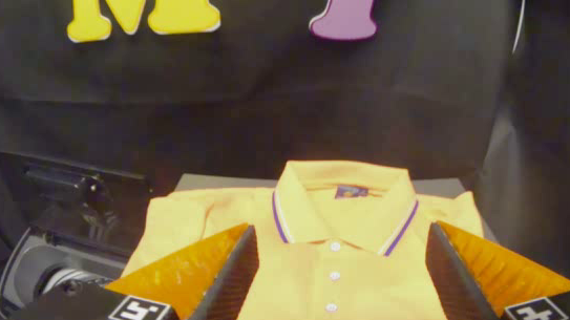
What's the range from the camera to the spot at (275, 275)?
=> 0.286 m.
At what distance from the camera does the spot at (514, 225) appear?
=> 0.596 m.
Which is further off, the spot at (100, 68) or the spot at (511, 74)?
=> The spot at (100, 68).
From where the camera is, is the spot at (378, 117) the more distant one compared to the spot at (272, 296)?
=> Yes.
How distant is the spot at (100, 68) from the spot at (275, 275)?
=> 0.658 m.
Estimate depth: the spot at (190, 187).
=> 0.422 m.
